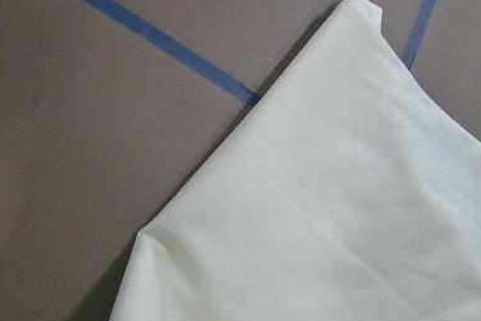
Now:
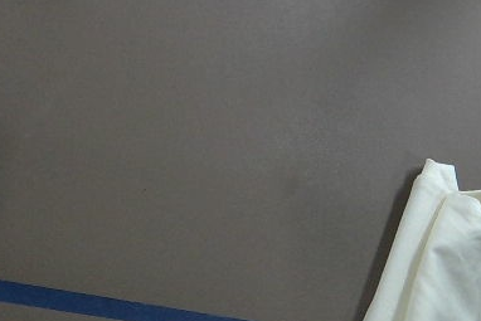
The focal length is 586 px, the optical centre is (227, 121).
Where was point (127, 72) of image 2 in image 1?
out of view
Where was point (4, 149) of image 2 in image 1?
out of view
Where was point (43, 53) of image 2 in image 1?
out of view
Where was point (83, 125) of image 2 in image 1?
out of view
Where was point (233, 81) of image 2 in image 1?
out of view
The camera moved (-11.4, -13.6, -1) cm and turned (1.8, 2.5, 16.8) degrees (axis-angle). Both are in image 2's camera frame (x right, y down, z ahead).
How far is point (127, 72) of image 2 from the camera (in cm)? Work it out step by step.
Same point in image 1: out of view, so can't triangulate
Estimated depth ≈ 35.0 cm
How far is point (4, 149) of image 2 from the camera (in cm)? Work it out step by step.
Same point in image 1: out of view, so can't triangulate
Estimated depth ≈ 31.2 cm
